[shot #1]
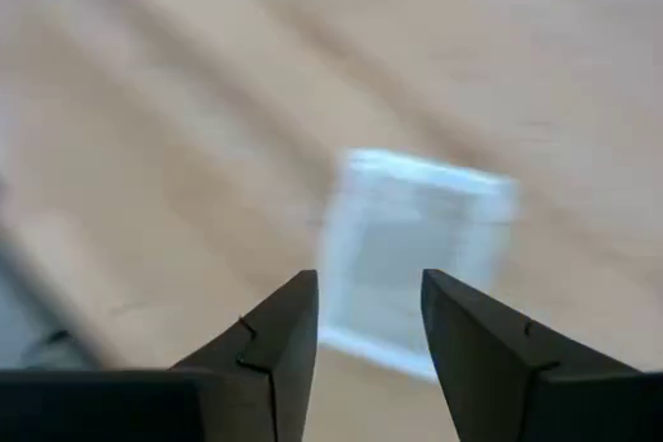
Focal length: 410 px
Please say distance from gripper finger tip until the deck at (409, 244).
0.090 m.

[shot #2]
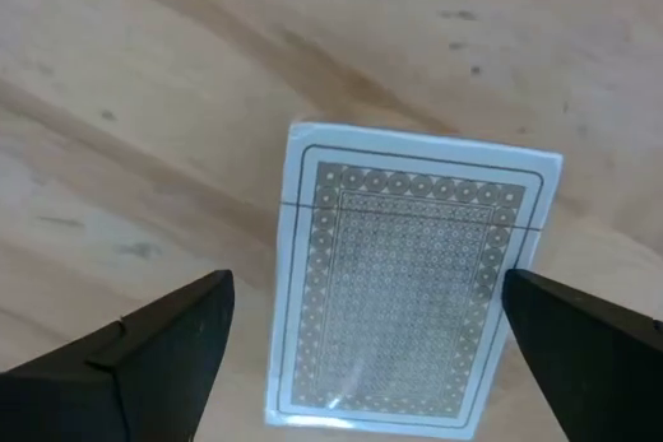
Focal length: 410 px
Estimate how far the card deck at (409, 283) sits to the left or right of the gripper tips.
Right: 0.011 m.

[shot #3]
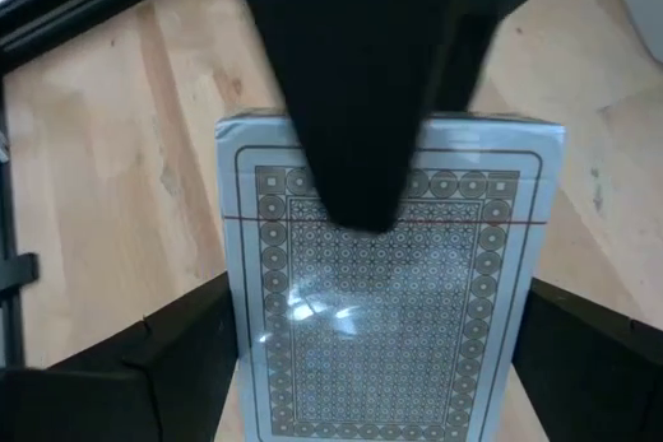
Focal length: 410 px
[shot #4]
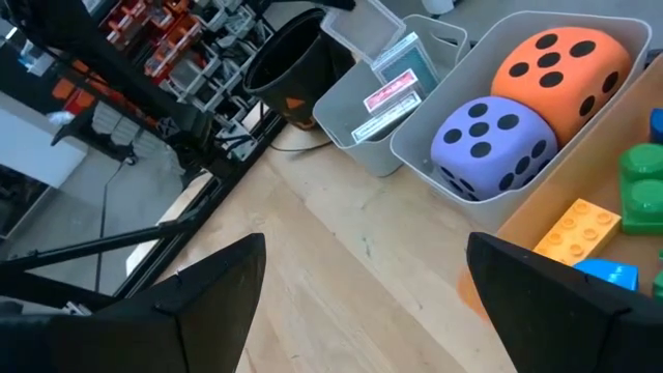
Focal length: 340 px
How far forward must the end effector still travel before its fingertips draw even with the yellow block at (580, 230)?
0.135 m.

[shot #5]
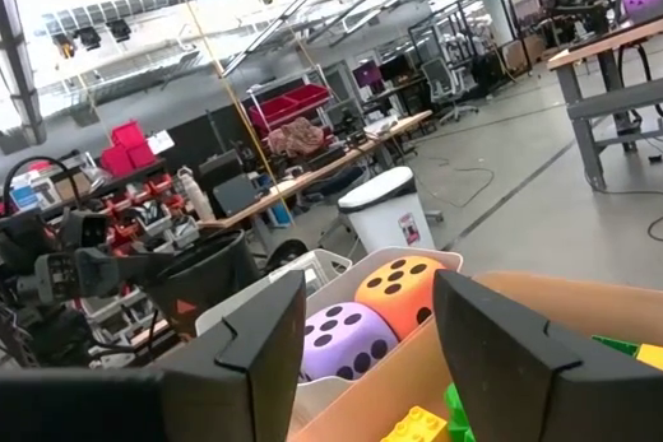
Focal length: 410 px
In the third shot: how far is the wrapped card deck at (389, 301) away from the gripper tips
0.022 m.

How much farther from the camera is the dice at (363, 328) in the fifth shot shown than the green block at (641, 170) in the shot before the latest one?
0.098 m.

